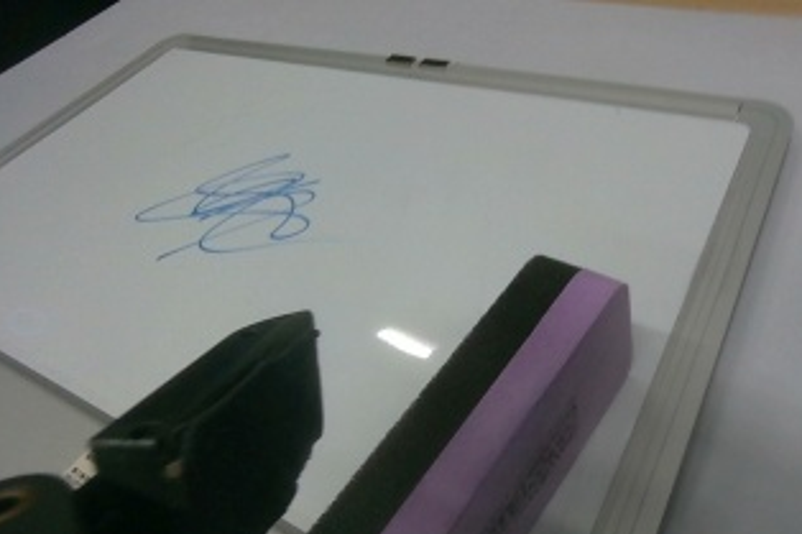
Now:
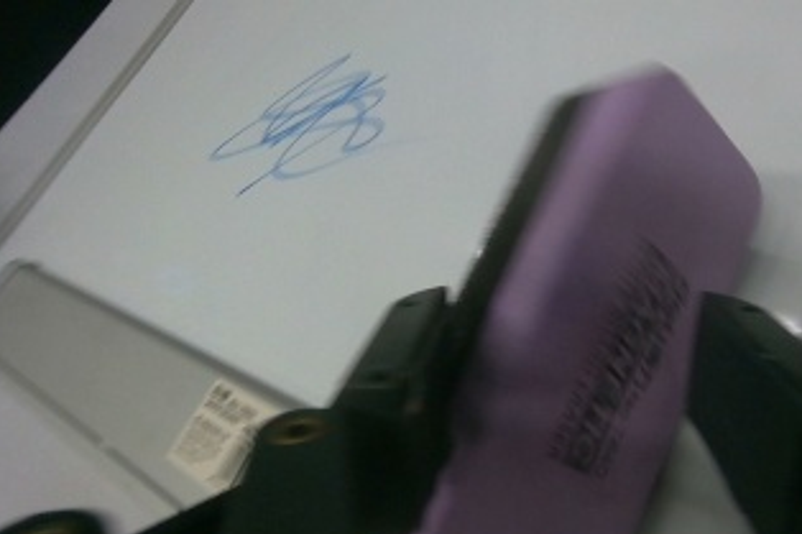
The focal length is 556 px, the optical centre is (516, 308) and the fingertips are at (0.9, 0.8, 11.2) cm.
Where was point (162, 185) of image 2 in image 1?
[75, 235]
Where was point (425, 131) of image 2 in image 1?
[348, 235]
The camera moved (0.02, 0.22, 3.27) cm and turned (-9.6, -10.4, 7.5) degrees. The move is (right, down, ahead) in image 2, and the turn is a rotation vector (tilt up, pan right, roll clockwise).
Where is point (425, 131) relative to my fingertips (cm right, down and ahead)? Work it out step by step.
Same point in image 1: (348, 235)
Lens distortion: small
Corrected for the turn = (348, 235) rotated by (9.6, 10.4, -7.5) degrees = (436, 158)
Shift in y = 158 − 131 = 27 px
Pixels from centre = 158 − 308 = -150 px
Depth = (focal length × move down − pixels from centre × move ahead) ÷ shift = (556 × 0.22 − (-150) × 3.27) ÷ 27 = (122.32 − (-490.5)) ÷ 27 = 612.82 ÷ 27 = 22.7 cm
Right of the camera = (x − centre x) × depth ÷ focal length = (425 − 516) × 22.7 ÷ 556 = -3.7 cm
Down from the camera = (y − centre y) × depth ÷ focal length = (131 − 308) × 22.7 ÷ 556 = -7.2 cm
From the fingertips = (right, down, depth) − fingertips = (-3.7, -7.2, 22.7) − (0.9, 0.8, 11.2) = (-4.6, -8.0, 11.5) cm
Between the fingers? no
